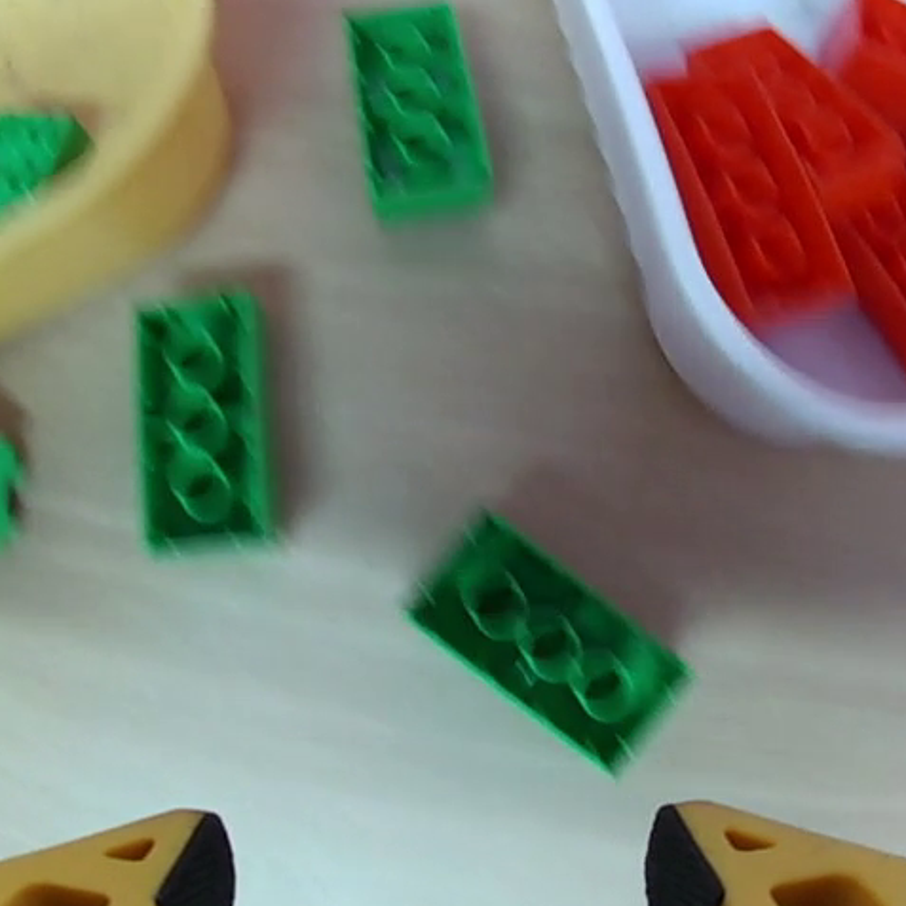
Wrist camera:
### For the small green brick seen at <500, 603> to end up at the long green lego seen at <204, 411>, does it shift right or left?
left

### Using the small green brick seen at <500, 603> as the anchor, which vertical direction in the image is the long green lego seen at <204, 411>? Answer up or down.
up

